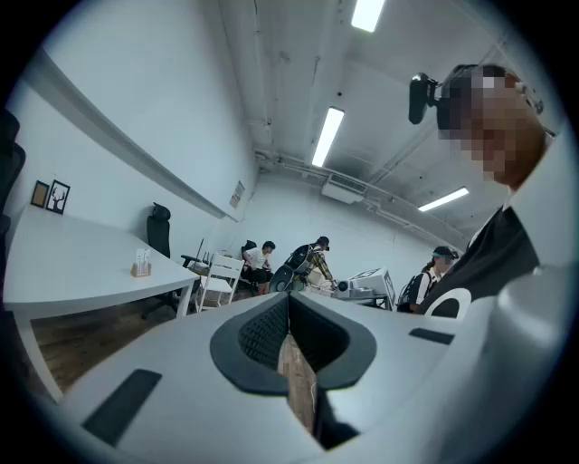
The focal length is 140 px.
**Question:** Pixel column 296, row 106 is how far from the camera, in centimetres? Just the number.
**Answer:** 168.7

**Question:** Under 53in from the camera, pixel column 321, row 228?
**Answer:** No.

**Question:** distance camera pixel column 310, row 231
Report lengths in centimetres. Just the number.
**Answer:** 319.6

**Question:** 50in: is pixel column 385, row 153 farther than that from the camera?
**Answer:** Yes.

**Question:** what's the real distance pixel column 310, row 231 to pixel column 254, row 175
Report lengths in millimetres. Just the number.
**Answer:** 1928

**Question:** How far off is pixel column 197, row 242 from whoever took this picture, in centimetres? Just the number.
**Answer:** 204.5

